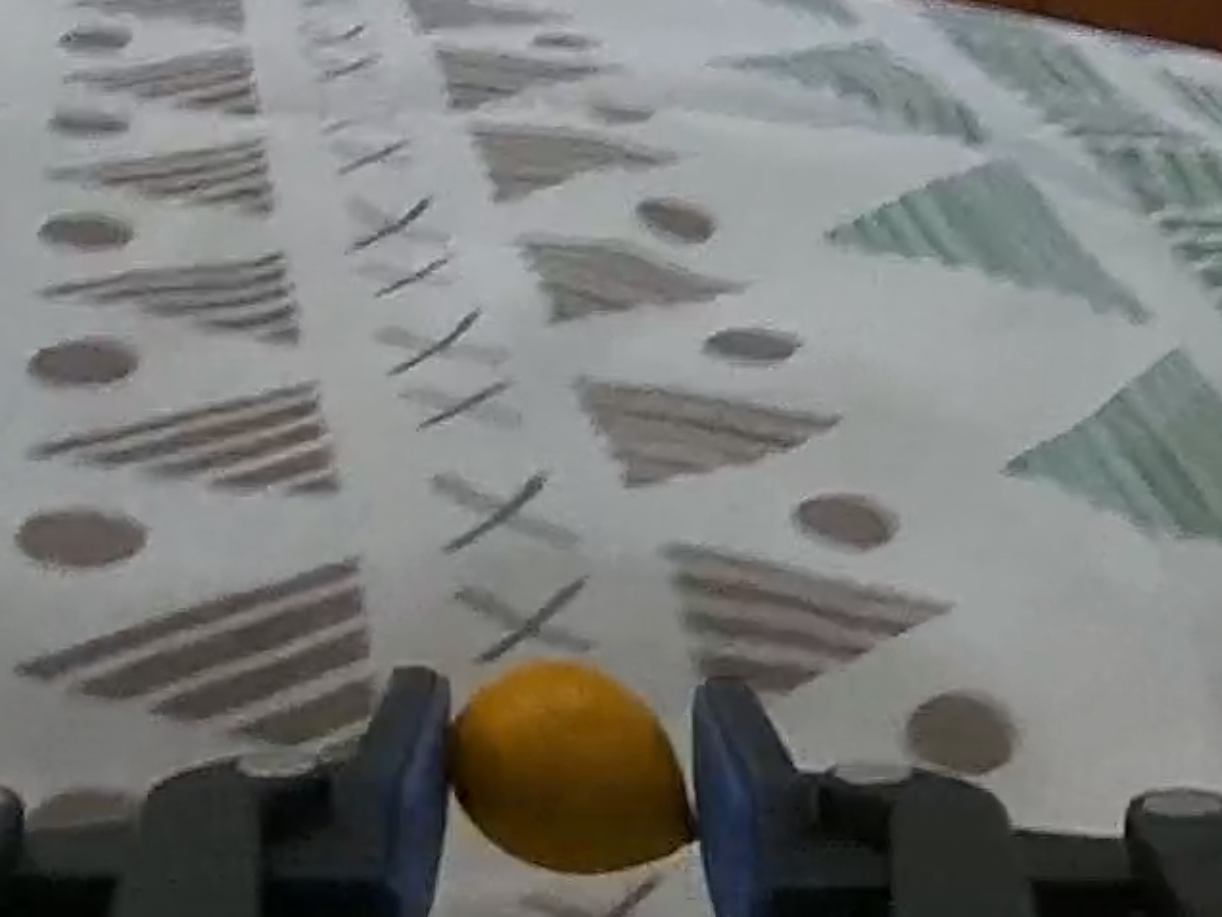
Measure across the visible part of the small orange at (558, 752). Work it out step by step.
Actual span ≈ 2.2 cm
Edge pixels: (534, 662), (590, 871)
Span in pixels = √((590 - 534)² + (871 - 662)²) = 216 px
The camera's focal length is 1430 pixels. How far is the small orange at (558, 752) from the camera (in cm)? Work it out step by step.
Depth = focal length × actual span / span in pixels = 1430 × 2.2 / 216 = 14.6 cm
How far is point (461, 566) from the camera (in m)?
0.207
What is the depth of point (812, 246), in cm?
31.3
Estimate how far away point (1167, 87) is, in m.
0.460
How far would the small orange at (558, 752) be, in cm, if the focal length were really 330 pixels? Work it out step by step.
Depth = focal length × actual span / span in pixels = 330 × 2.2 / 216 = 3.4 cm
